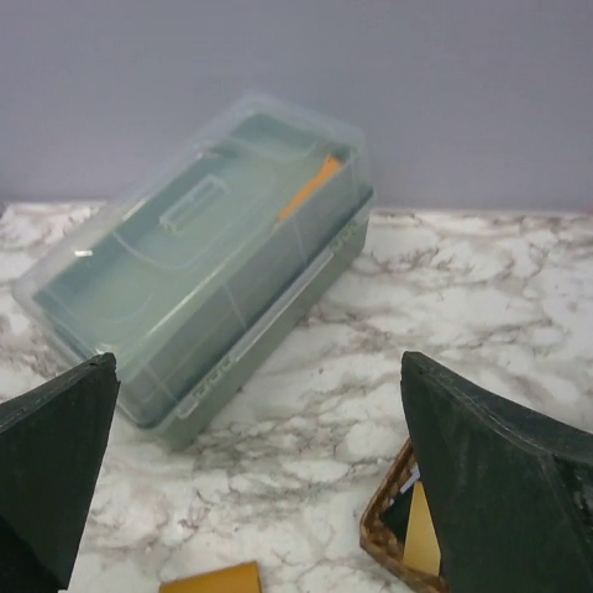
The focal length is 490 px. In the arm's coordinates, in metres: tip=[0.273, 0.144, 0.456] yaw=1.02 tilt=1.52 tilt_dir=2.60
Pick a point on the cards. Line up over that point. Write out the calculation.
Cards: at (420, 531)
Where the gripper would land: (338, 573)
Offset right in the picture: about 0.089 m
Offset up in the picture: about 0.033 m
Picture right, in the arm's axes = (cos(yaw), sin(yaw)) = (cos(1.02), sin(1.02)) = (0.523, 0.852)
Picture up, in the arm's axes = (-sin(yaw), cos(yaw)) = (-0.852, 0.523)
Move = offset right * picture right + offset up * picture up = 0.089 * (0.523, 0.852) + 0.033 * (-0.852, 0.523) = (0.018, 0.093) m
Target = tip + move = (0.273, 0.144) + (0.018, 0.093) = (0.291, 0.237) m
Length of the move = sqrt(0.018^2 + 0.093^2) = 0.095 m
Lined up before moving (within 0.02 m)? 0.095 >= 0.02, so no
